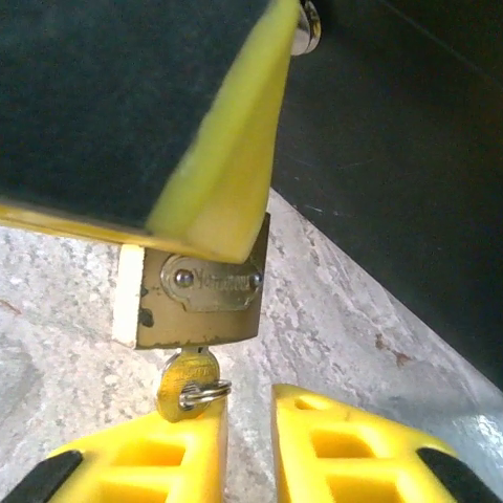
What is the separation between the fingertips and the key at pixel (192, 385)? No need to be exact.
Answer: Roughly 0.03 m.
